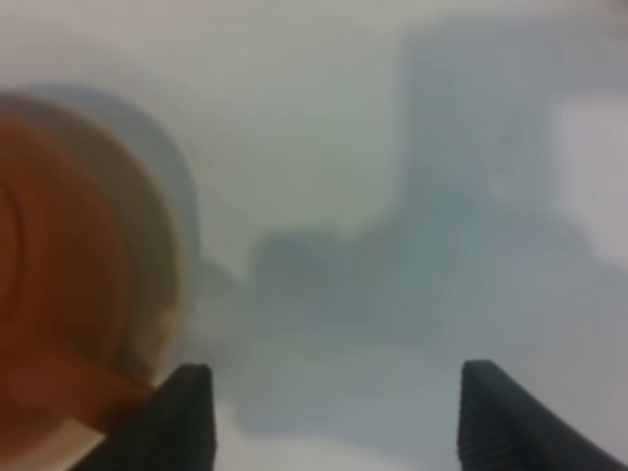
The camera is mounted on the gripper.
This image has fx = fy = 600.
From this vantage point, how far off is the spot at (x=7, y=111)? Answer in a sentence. It's roughly 0.182m from the lens.
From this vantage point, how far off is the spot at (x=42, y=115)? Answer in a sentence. It's roughly 0.183m from the lens.
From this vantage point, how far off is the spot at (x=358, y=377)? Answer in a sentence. It's roughly 0.187m from the lens.
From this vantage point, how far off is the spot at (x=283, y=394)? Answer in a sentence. It's roughly 0.183m from the lens.
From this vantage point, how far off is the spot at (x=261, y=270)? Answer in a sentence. It's roughly 0.188m from the lens.
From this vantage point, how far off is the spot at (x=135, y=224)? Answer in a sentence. It's roughly 0.180m from the lens.
